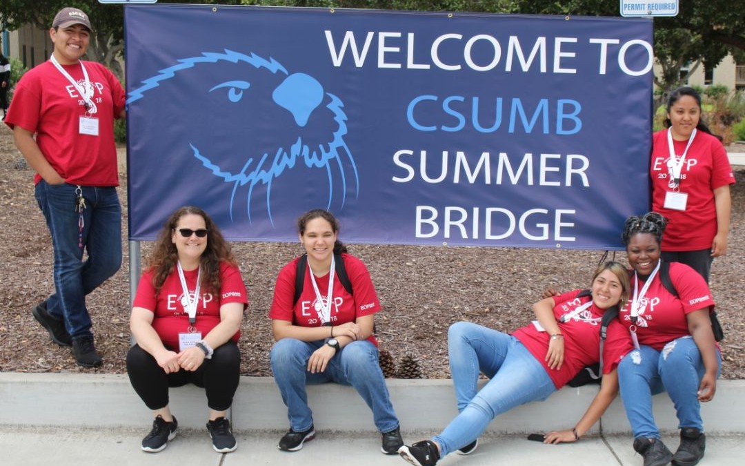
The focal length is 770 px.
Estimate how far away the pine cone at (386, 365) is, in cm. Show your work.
Endpoints: (383, 349), (391, 377)
Real size ≈ 16.4 cm
Size in pixels = sqrt((391 - 383)^2 + (377 - 349)^2) = 29 px
Depth = focal length * real size / size in pixels = 770 * 16.4 / 29 = 435.4 cm
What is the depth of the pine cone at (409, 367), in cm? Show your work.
Endpoints: (395, 373), (422, 373)
Real size ≈ 15.3 cm
Size in pixels = 422 - 395 = 27 px
Depth = focal length * real size / size in pixels = 770 * 15.3 / 27 = 436.3 cm
